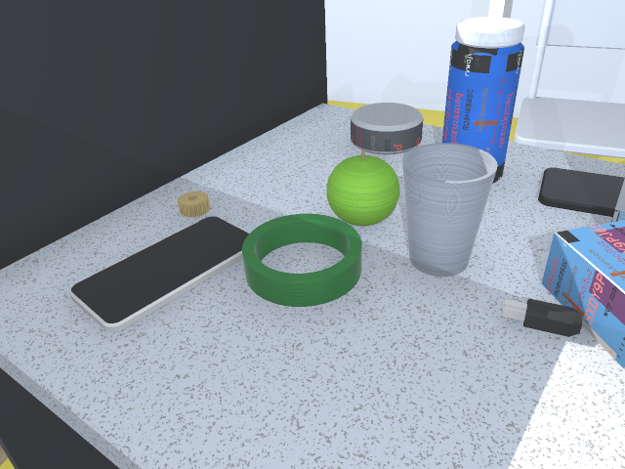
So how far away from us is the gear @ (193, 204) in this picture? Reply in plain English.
Estimated at 50 cm.
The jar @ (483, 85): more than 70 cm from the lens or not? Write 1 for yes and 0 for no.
0
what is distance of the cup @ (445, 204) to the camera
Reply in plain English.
Around 37 cm.
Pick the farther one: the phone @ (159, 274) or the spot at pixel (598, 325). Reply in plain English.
The phone @ (159, 274) is deeper.
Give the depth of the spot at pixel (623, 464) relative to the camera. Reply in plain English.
28 cm, roughly.
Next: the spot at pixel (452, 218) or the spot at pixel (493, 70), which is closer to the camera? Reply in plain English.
The spot at pixel (452, 218) is closest.
